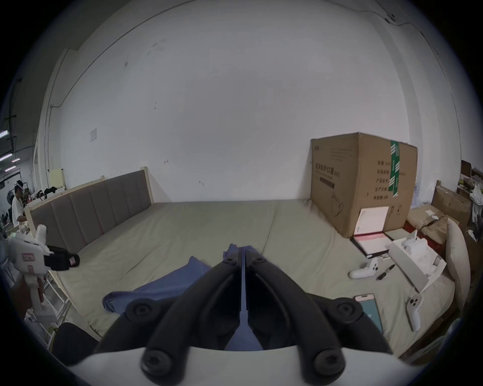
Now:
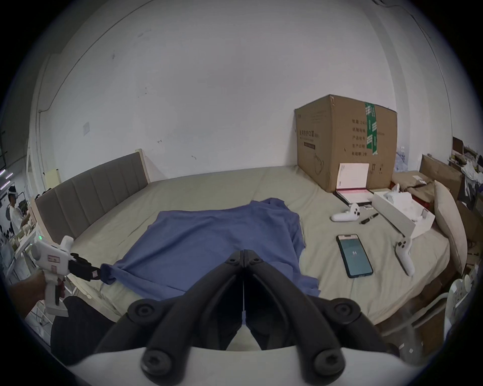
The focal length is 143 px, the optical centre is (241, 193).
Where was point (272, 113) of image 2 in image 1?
[288, 142]
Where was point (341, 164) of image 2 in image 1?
[362, 210]
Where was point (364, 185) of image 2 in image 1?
[381, 229]
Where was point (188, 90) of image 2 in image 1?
[200, 110]
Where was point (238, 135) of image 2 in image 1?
[250, 164]
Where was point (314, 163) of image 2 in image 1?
[331, 202]
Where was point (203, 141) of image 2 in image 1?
[213, 167]
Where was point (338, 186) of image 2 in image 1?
[356, 232]
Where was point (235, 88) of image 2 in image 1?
[250, 112]
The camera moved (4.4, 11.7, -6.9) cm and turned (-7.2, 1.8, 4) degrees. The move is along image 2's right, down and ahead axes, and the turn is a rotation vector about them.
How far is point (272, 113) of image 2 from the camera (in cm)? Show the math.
Same point in image 1: (288, 142)
Lens distortion: too large to triangulate
Depth by eye ≈ 104.0 cm
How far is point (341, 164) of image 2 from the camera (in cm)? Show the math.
Same point in image 1: (362, 210)
Lens distortion: too large to triangulate
Depth by eye ≈ 58.8 cm
